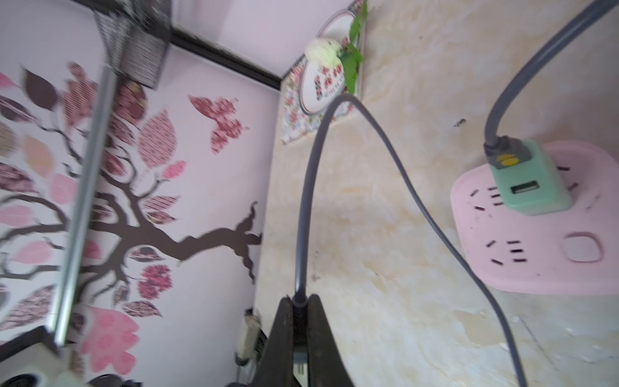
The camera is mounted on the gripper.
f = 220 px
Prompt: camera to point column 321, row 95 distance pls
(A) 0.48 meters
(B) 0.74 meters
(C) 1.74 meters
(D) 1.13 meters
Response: (A)

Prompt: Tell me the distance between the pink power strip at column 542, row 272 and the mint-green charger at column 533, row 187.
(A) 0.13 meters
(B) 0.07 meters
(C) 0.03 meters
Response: (B)

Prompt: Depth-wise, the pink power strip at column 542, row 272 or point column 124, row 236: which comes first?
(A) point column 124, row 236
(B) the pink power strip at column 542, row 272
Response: (B)

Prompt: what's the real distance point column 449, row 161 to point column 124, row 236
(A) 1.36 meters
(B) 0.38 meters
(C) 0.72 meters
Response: (C)

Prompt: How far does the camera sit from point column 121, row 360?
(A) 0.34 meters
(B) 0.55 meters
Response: (B)

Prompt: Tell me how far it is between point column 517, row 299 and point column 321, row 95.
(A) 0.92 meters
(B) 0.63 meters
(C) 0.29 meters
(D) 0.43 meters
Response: (D)

